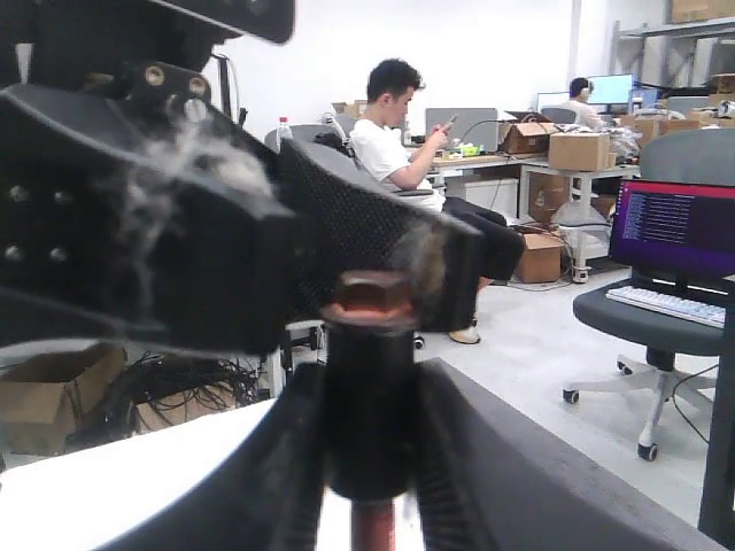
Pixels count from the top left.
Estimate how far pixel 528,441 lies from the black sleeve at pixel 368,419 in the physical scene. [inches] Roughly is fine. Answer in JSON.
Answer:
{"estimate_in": 24}
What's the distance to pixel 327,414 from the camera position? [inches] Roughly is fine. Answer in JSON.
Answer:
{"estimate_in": 4}
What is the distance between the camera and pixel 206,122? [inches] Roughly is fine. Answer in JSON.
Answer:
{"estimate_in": 6}
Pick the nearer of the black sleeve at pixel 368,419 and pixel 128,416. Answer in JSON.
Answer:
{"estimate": "black sleeve at pixel 368,419"}
